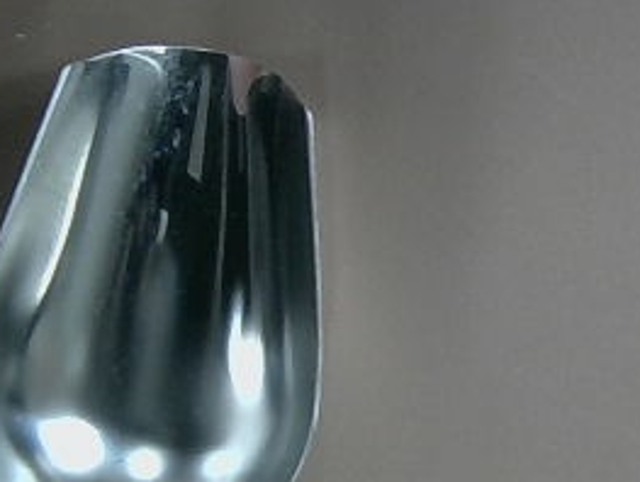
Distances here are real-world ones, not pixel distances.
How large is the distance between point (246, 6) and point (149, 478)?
0.141 metres

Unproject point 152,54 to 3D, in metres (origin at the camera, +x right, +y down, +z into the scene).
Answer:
(-0.047, -0.053, 0.340)

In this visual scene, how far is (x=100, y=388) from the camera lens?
32.7 cm

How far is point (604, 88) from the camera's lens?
1.116 ft

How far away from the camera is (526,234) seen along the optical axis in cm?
34.6

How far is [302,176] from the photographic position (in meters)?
0.339

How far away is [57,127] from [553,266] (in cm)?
15.1

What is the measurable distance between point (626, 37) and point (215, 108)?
12.5cm

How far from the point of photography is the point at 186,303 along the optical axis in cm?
33.1

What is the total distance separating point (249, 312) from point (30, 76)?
0.096m

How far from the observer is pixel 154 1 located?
0.348 metres

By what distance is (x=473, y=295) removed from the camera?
35.0 cm

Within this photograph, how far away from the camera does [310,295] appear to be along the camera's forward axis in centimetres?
33.8

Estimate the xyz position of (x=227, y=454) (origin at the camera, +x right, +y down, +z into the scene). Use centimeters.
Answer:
(-2.6, 6.1, 32.7)

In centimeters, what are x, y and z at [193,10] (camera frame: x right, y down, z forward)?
(-3.6, -6.8, 34.8)

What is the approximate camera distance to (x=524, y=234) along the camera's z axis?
347 mm

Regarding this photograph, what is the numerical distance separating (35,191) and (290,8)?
91 millimetres
